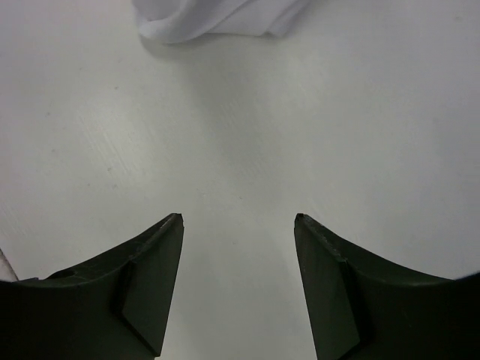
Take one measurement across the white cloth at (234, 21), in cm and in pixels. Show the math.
Actual size ≈ 13.9 cm
Opposite edges: (137, 21), (292, 21)
Apparent size = 292 − 137 = 155 px
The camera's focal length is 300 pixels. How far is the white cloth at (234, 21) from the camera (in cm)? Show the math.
Distance from the camera = focal length × actual size ÷ apparent size = 300 × 13.9 ÷ 155 = 26.9 cm
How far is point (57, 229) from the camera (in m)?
0.29
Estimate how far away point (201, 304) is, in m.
0.29
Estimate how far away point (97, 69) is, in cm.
27.5
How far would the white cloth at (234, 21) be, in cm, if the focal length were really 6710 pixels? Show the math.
Distance from the camera = focal length × actual size ÷ apparent size = 6710 × 13.9 ÷ 155 = 601.7 cm
